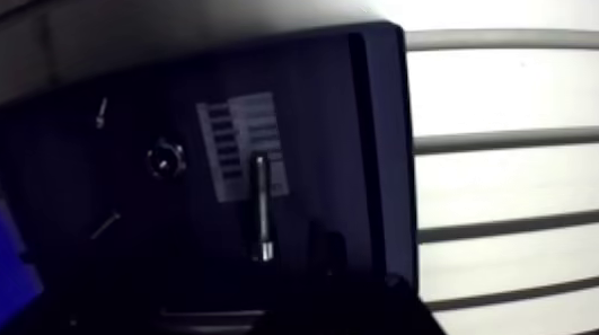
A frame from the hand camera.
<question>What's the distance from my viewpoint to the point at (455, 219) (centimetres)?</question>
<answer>That's 21.2 cm.</answer>
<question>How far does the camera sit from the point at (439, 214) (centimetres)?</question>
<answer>It's about 21.1 cm away.</answer>
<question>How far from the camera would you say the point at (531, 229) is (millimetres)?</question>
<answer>The point at (531, 229) sits about 212 mm away.</answer>
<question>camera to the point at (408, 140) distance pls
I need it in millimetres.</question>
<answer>The depth is 168 mm.</answer>
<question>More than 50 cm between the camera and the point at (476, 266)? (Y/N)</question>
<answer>N</answer>
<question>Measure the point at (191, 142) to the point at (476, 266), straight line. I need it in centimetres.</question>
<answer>The distance is about 16.5 cm.</answer>
